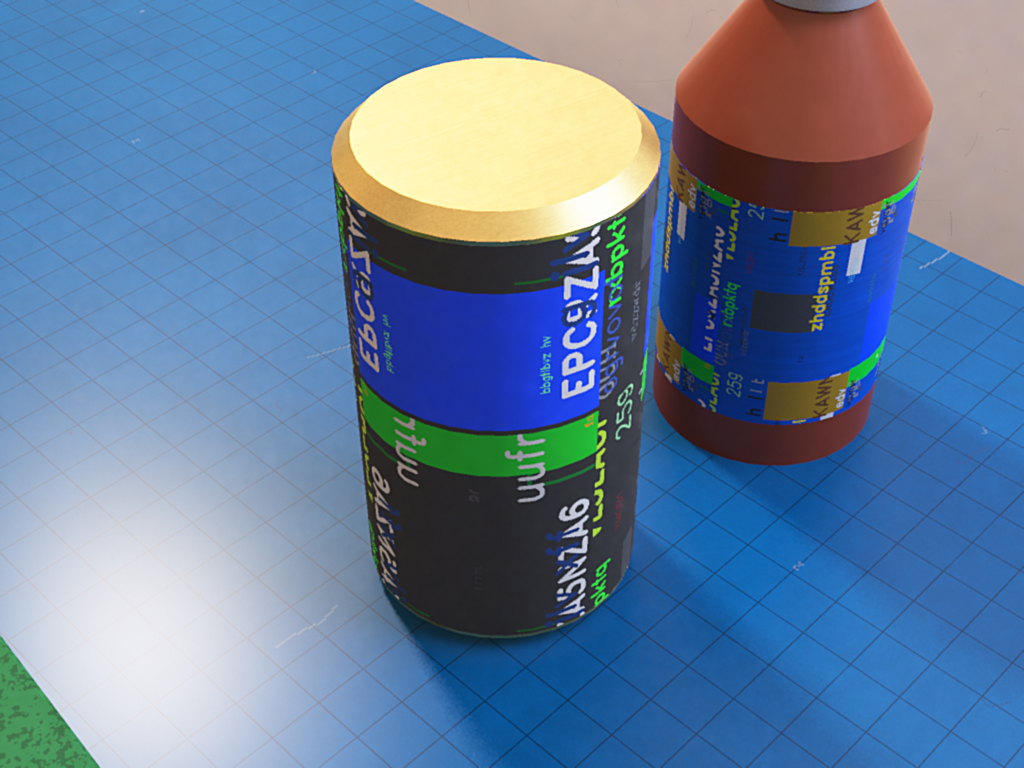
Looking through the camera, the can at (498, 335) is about 0.280 m away.
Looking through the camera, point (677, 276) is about 0.370 m away.
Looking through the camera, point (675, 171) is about 0.357 m away.
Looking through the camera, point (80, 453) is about 0.394 m away.
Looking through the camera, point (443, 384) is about 0.290 m away.
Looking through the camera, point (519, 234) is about 0.266 m away.
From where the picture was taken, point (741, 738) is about 0.323 m away.
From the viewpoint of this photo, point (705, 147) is 0.339 m away.
